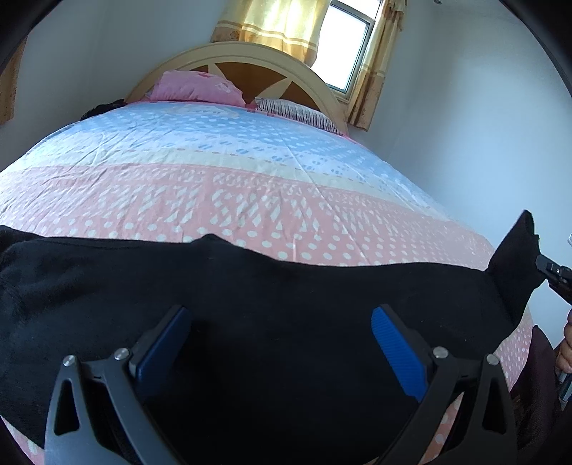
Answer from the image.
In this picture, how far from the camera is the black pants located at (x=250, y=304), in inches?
About 5.2 inches.

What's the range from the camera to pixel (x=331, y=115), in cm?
Roughly 162.8 centimeters.

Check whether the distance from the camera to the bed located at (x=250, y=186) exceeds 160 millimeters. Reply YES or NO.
YES.

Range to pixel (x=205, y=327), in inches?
I'd estimate 4.4 inches.

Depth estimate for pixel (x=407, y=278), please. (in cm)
Roughly 19.9 centimeters from the viewpoint.

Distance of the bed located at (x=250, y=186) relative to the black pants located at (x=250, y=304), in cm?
Around 20.4 centimeters, point to point.

